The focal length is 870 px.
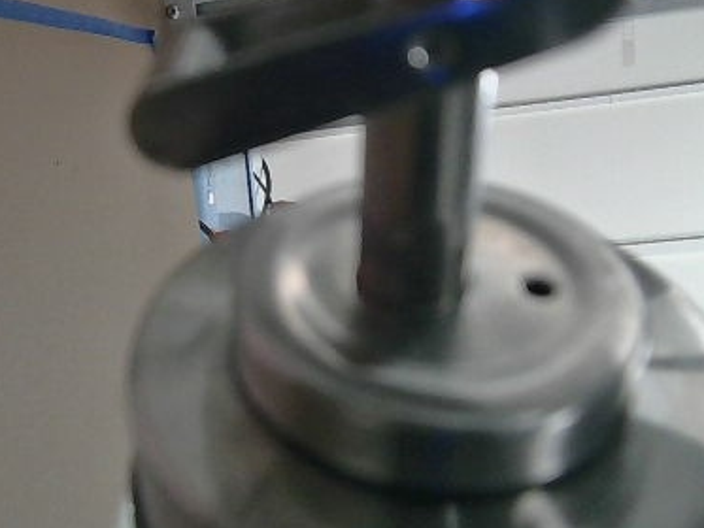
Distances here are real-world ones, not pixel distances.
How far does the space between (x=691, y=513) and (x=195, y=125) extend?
7.7 cm

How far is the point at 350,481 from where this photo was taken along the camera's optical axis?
110 mm

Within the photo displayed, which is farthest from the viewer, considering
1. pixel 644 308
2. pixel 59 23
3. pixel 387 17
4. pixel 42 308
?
pixel 59 23

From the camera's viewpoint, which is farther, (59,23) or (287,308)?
(59,23)

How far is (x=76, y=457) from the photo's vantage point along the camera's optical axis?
0.422 meters

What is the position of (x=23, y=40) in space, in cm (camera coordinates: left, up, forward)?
(15.5, 10.5, 39.7)

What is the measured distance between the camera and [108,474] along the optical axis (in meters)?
0.458

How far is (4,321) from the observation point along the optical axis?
364 mm

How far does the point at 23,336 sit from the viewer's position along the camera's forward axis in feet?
1.240

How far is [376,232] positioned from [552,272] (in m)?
0.028

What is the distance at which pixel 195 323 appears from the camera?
127 millimetres

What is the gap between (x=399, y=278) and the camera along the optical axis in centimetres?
11.8

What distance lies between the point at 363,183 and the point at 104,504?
38.1 cm

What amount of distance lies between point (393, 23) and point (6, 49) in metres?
0.329

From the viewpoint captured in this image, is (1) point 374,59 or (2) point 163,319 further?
(2) point 163,319

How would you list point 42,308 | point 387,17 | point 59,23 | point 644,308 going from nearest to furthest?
point 387,17
point 644,308
point 42,308
point 59,23

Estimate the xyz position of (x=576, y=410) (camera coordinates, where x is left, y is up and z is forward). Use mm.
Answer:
(-27, -18, 108)

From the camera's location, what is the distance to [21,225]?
385 mm

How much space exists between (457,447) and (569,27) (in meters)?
0.052

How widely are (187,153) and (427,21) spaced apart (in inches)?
1.37

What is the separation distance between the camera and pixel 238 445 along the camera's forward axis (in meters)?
0.113

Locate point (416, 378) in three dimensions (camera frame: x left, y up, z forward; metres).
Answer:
(-0.008, -0.014, 0.109)

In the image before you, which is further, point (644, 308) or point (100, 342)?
point (100, 342)
